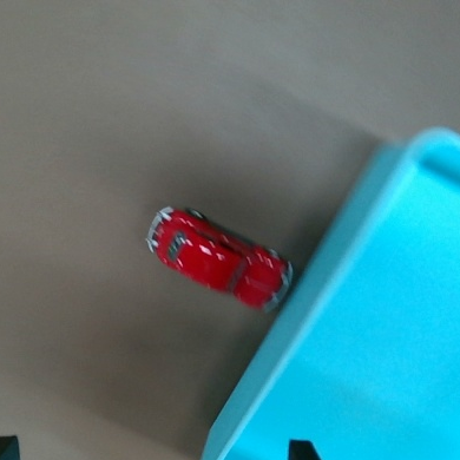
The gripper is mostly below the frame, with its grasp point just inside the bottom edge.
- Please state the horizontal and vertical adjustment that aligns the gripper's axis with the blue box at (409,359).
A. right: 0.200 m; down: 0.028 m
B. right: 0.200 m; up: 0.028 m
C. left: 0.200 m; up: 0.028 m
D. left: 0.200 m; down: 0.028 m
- A
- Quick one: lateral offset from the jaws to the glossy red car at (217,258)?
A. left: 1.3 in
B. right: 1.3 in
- B
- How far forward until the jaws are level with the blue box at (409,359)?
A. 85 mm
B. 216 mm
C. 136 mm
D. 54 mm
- B
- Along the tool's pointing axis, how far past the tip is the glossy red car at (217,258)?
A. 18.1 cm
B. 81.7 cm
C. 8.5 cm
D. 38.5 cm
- A
